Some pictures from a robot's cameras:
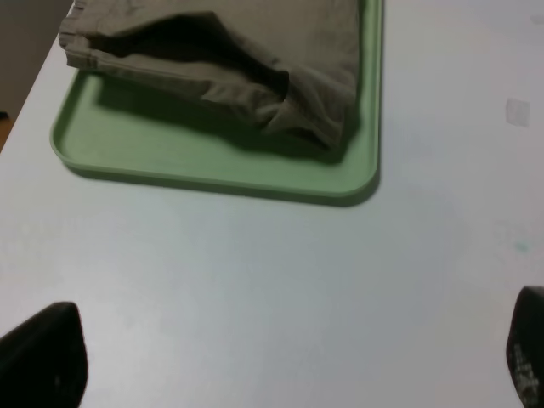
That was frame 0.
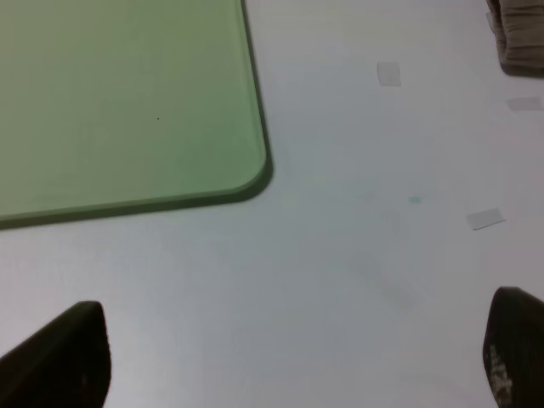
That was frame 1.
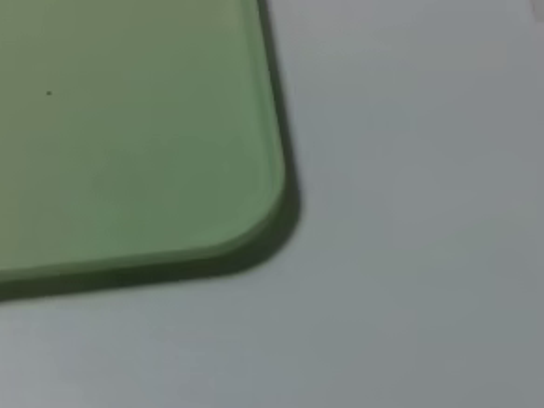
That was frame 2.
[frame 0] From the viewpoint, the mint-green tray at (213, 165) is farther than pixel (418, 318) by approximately 2.2 inches.
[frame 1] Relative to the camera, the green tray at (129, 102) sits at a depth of 16.8 inches.
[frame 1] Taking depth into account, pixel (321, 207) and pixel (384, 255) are 2.2 inches apart.
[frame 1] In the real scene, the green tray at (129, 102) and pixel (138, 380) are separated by 8.8 inches, point to point.
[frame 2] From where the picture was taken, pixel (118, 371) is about 14.5 inches away.
